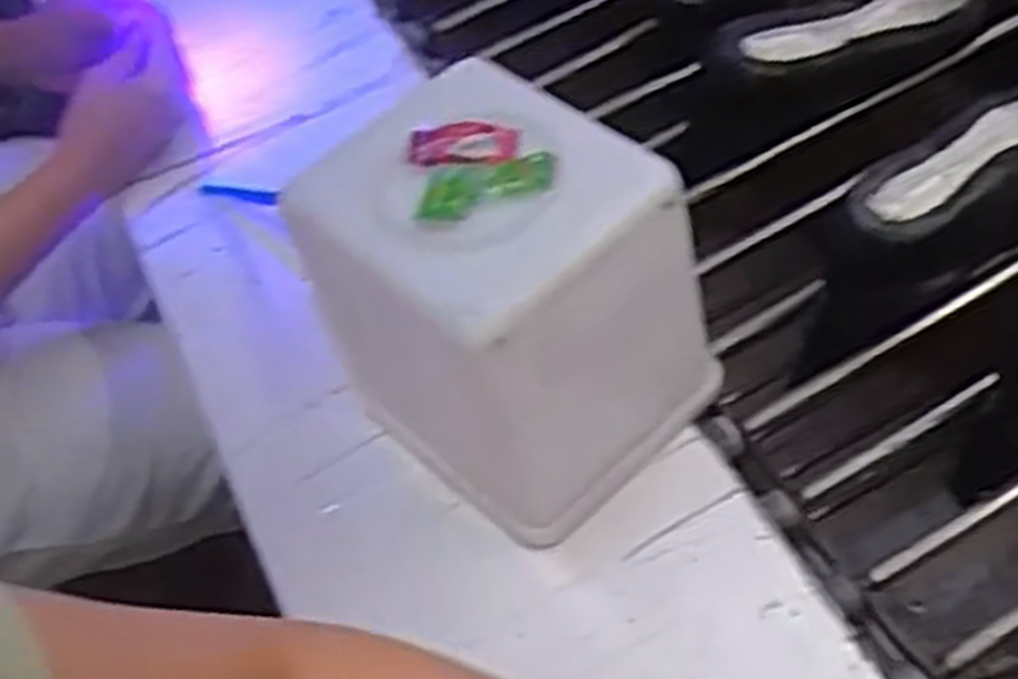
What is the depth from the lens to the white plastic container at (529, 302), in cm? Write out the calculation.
Edges: (369, 122), (667, 444)
Physical span across the line of sight: about 21.7 cm
Span in the image = sqrt((667 - 369)^2 + (444 - 122)^2) = 439 px
Focal length: about 1190 px
Depth = focal length * physical span / span in the image = 1190 * 21.7 / 439 = 58.8 cm
